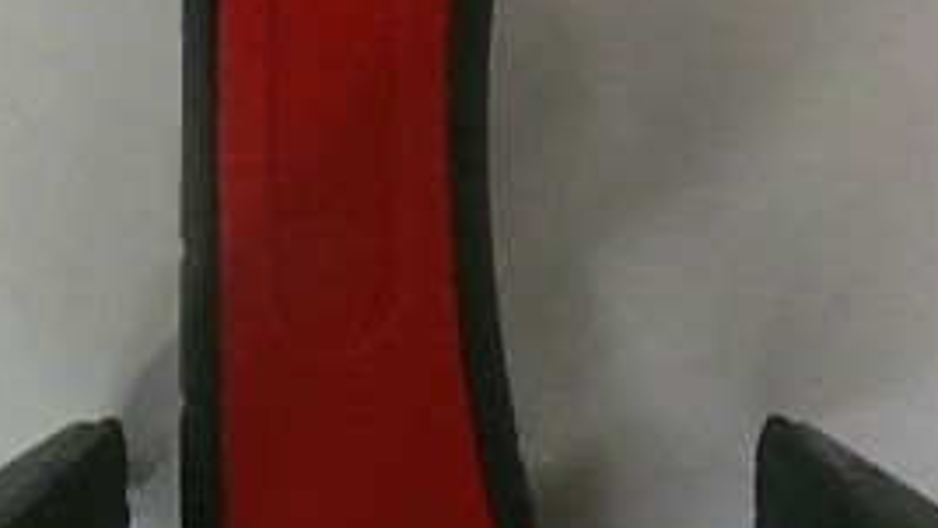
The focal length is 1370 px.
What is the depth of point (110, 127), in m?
0.150
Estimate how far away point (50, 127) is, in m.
0.150
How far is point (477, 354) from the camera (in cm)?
12.9
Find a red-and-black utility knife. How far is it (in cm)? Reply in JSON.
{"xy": [344, 400], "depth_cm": 12.7}
